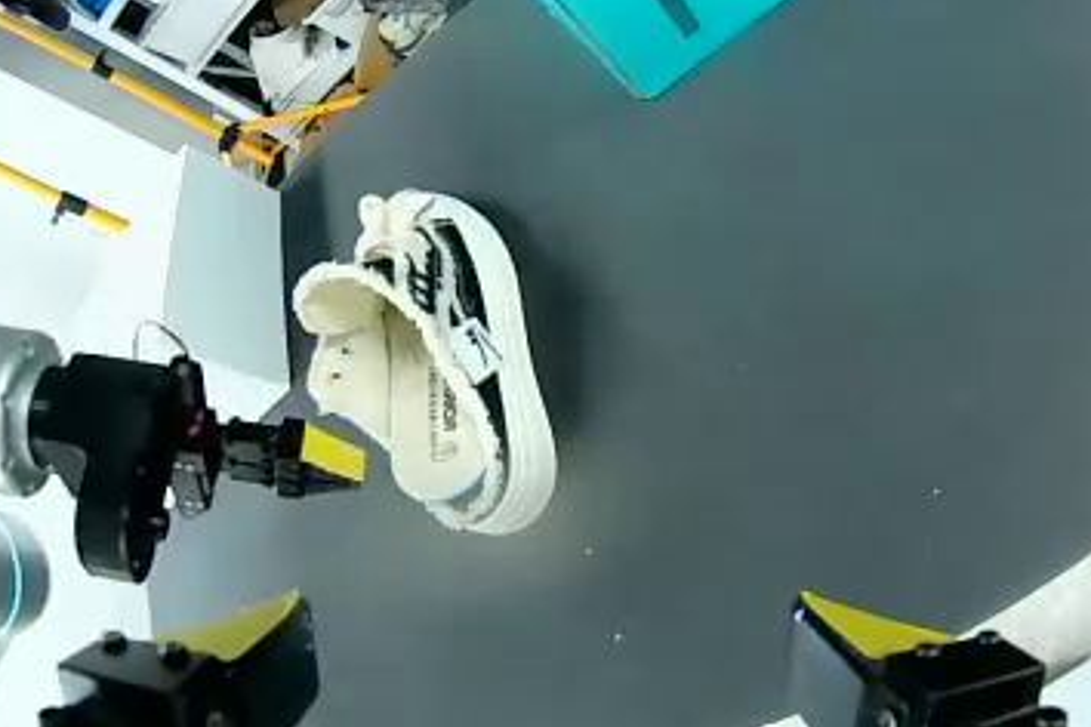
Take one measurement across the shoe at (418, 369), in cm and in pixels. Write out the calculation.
Real size ≈ 13.5 cm
Endpoints: (310, 393), (527, 345)
Apparent size = √((527 - 310)² + (393 - 345)²) = 222 px
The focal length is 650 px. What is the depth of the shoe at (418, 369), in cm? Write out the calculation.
Distance from the camera = focal length × real size / apparent size = 650 × 13.5 / 222 = 39.5 cm
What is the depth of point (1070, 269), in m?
0.238
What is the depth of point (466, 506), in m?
0.348
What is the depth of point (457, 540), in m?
0.407
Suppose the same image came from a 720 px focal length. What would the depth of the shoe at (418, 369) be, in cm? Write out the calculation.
Distance from the camera = focal length × real size / apparent size = 720 × 13.5 / 222 = 43.8 cm
